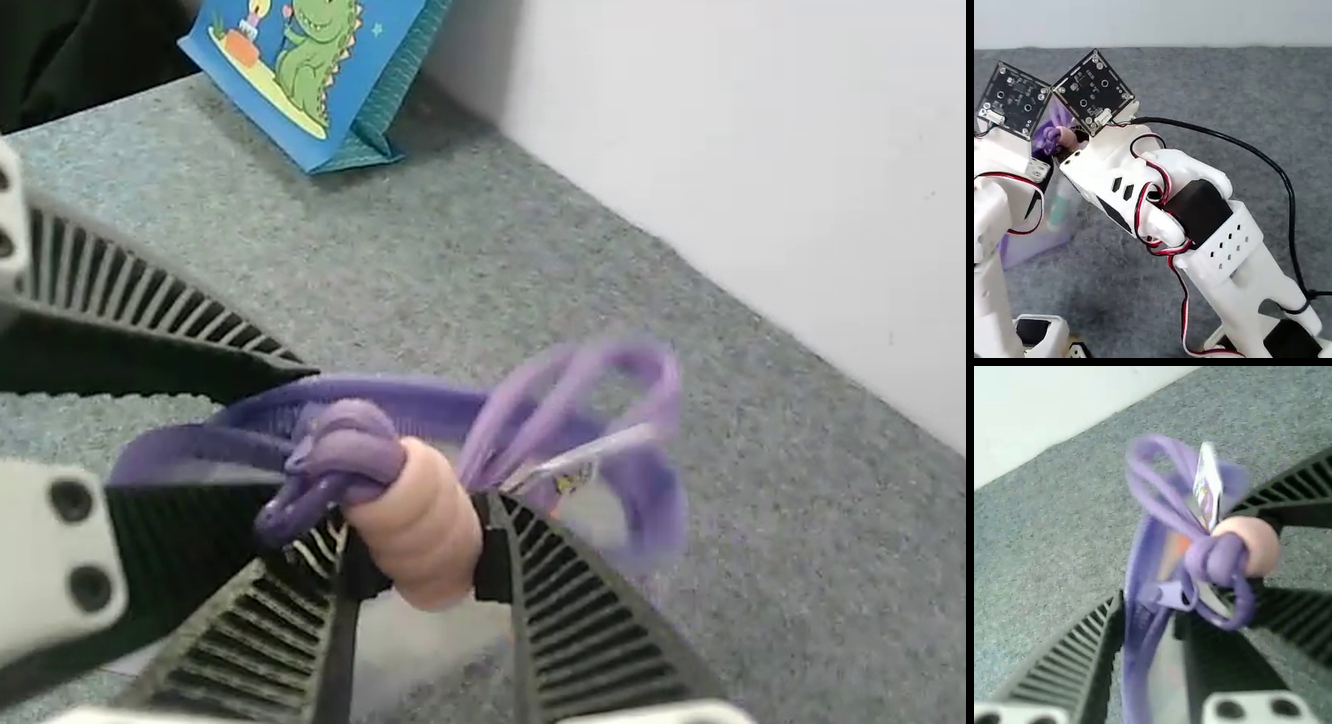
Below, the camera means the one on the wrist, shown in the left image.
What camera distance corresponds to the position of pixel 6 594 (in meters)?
0.082

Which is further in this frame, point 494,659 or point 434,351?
point 434,351

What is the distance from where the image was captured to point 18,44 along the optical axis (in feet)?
2.065

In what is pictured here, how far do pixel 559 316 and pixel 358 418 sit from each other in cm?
39.0

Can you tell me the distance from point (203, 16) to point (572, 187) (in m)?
0.323

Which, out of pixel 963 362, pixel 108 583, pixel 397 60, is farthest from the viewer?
pixel 397 60

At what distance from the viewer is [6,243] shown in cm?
10.4

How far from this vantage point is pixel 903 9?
35.7 cm

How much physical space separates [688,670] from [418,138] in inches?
21.96

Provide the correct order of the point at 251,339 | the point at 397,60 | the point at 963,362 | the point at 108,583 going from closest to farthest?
1. the point at 108,583
2. the point at 251,339
3. the point at 963,362
4. the point at 397,60

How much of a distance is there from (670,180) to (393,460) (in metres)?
0.452

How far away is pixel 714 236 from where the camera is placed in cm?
49.9

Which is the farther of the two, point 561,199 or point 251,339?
point 561,199

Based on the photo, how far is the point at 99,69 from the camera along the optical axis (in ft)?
2.166

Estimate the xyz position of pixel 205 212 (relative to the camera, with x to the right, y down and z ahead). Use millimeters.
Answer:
(-194, -105, 513)

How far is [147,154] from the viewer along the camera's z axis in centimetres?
54.8

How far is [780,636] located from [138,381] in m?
0.334

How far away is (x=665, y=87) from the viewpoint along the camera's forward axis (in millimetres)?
474

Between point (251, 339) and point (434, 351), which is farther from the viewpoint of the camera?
point (434, 351)

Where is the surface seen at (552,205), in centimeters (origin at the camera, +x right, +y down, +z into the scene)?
(5.3, -11.9, 55.1)

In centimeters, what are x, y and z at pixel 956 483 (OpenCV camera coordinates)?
(27.6, 7.1, 42.4)

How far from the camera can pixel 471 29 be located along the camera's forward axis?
576mm

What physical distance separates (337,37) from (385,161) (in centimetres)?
8.8
